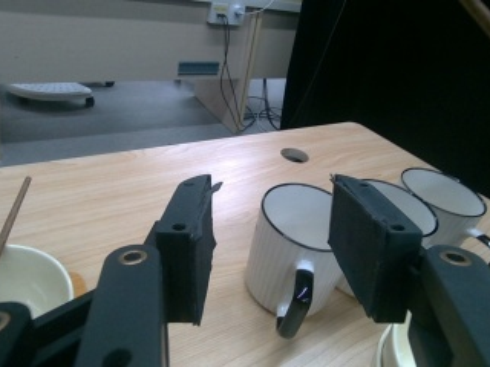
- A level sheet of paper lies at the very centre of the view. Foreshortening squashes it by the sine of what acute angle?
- roughly 33 degrees
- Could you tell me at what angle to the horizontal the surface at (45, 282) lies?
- roughly 71 degrees
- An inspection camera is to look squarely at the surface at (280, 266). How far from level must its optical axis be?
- roughly 1 degree
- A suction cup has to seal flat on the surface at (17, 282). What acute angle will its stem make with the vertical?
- roughly 69 degrees
